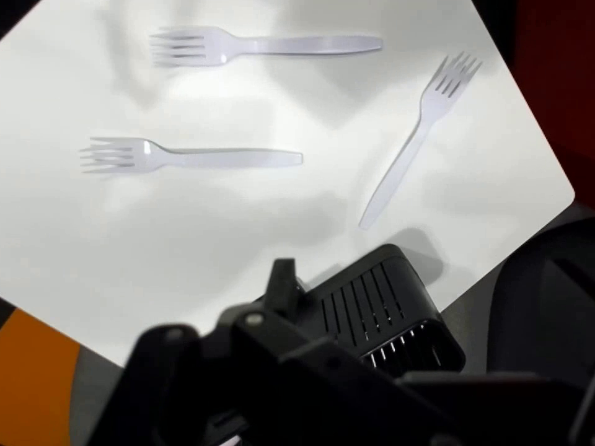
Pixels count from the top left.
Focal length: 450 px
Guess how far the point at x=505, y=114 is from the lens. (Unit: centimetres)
about 35.5cm
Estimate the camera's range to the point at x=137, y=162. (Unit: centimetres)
about 35.8cm
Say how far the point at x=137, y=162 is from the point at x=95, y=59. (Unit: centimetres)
about 7.6cm
